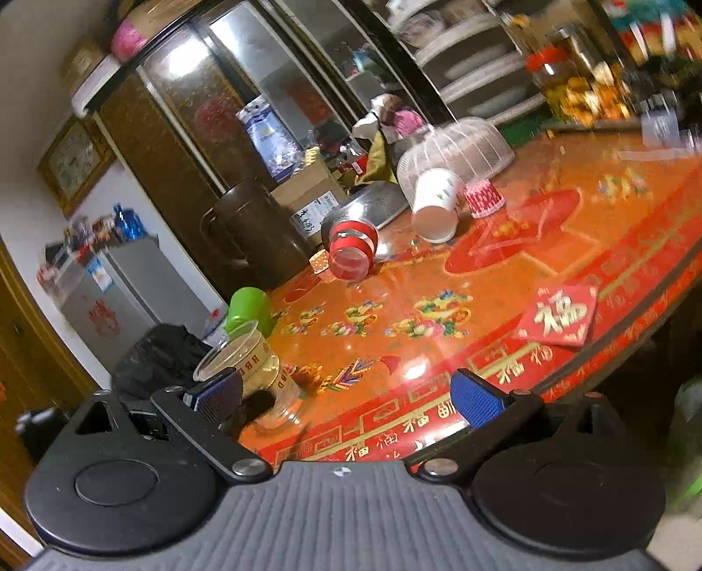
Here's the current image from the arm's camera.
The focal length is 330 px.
From where the camera sits, does the spot at <104, 354> lie nearer than the spot at <270, 49>? Answer: No
Calculate the distance from the spot at <247, 383> to the spot at <352, 74>. Give it in inches. Answer: About 53.8 in
I wonder if the spot at <448, 199> is further away from the camera than the spot at <247, 383>. Answer: Yes
Estimate how far from the lens the spot at <88, 338> is. Give it in inches. Answer: About 53.1 in
